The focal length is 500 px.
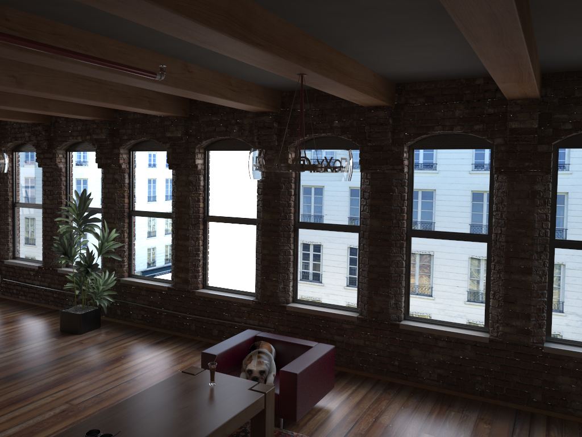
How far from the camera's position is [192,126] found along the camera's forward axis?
7.00m

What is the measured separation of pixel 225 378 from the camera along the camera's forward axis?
443 cm

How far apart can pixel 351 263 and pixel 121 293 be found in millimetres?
3808

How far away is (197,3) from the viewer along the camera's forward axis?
2.57m

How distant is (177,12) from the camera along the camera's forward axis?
8.02ft

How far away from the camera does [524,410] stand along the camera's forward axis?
511cm

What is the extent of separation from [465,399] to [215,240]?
375 cm

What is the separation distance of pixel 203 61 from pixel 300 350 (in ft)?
9.96

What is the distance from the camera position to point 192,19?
2.55 metres

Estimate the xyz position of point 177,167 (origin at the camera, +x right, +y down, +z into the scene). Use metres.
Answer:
(-1.62, -0.39, 7.20)

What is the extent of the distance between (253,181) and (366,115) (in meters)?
1.95

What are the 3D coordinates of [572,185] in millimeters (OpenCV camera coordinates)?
(2826, -100, 5052)

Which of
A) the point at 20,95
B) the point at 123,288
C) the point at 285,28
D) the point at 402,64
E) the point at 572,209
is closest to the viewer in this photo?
the point at 285,28

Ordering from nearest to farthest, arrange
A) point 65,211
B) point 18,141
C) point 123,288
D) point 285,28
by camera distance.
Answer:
1. point 285,28
2. point 65,211
3. point 123,288
4. point 18,141

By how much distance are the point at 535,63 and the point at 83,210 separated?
6009mm

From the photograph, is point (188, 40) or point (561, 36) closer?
point (188, 40)

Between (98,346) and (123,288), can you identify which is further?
(123,288)

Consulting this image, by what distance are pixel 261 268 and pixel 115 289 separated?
273 cm

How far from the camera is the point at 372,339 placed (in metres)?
5.89

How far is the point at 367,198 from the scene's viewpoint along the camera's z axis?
5.90m

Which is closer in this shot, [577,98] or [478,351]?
[577,98]

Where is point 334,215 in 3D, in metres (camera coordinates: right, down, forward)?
(0.54, 0.26, 6.29)

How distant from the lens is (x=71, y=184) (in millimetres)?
8570
